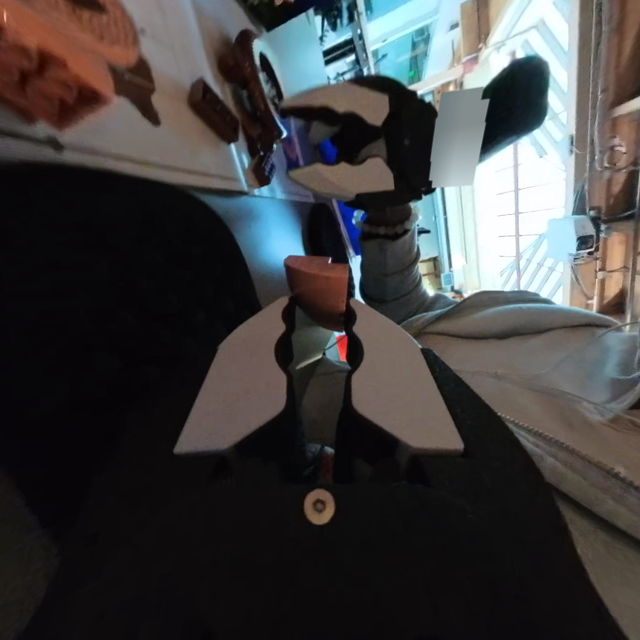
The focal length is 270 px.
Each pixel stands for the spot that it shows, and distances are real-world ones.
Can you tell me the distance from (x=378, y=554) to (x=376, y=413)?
31 mm

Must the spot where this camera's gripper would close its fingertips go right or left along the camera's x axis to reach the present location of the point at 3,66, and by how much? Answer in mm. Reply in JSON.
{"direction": "left", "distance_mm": 79}

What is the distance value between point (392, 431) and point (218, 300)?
0.113 meters

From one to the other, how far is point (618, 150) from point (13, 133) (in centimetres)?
494.2

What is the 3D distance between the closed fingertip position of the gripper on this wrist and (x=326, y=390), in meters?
0.135

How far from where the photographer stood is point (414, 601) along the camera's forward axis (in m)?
0.039

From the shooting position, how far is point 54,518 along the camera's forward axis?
2.89 inches

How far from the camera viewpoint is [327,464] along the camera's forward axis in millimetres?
197

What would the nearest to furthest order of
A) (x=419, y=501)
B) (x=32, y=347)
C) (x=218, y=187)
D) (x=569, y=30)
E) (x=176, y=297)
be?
(x=419, y=501), (x=32, y=347), (x=176, y=297), (x=218, y=187), (x=569, y=30)

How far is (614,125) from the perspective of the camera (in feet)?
10.016

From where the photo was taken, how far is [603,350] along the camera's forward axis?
0.248 m

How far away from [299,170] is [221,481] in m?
0.201

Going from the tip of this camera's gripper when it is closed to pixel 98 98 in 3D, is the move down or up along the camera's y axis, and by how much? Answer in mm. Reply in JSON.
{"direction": "up", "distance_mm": 54}

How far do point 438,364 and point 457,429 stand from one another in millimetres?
24

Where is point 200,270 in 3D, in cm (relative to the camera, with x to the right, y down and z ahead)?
(-6.0, -2.5, 13.5)

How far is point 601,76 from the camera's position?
285.4 cm

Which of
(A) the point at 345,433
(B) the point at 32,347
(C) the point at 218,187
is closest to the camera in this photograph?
(B) the point at 32,347

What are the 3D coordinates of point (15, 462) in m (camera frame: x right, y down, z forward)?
(-0.078, 0.036, 0.068)

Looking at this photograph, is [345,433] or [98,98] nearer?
[98,98]

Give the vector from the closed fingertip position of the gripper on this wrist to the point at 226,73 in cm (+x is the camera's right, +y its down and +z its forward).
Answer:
(-7.3, -18.2, 6.3)

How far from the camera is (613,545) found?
145mm

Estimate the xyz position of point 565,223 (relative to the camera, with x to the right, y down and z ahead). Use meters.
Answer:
(2.898, -1.139, 3.169)

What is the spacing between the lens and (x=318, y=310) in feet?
0.407

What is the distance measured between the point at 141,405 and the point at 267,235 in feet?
0.601

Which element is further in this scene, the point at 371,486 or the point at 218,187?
the point at 218,187

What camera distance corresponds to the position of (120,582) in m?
0.041
